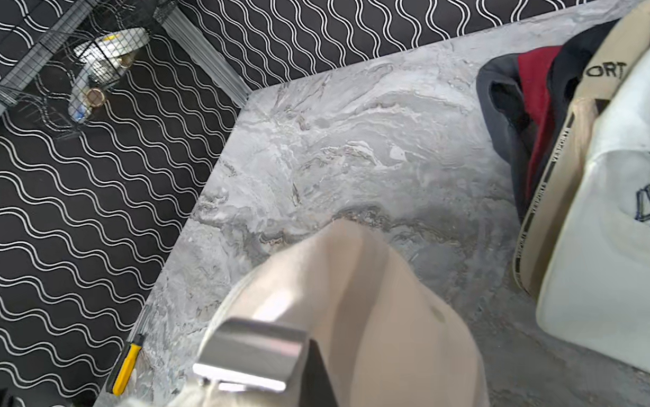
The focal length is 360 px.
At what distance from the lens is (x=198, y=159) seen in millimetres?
897

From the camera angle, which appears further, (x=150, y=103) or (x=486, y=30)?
(x=150, y=103)

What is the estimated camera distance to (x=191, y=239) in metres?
0.747

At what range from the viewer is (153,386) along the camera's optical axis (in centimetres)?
59.7

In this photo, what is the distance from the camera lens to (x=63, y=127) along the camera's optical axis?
2.104 feet

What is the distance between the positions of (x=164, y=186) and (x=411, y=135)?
1.912 feet

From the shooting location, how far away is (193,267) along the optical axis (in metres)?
0.695

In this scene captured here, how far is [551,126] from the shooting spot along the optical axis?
30.1 cm

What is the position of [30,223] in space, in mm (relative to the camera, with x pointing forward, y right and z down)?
(615, -537, 33)

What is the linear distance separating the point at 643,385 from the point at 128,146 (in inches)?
33.53

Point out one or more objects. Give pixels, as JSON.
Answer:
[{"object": "metal buckle", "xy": [252, 356]}]

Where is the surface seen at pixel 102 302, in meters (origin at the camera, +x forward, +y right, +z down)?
(0.725, -0.459, 0.187)

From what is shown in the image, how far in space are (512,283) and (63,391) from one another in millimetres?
779

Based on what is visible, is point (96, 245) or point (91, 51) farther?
point (96, 245)

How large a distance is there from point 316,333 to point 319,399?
2.8 centimetres

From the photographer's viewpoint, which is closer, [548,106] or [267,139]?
[548,106]

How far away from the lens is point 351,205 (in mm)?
557

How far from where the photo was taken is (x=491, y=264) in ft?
1.349
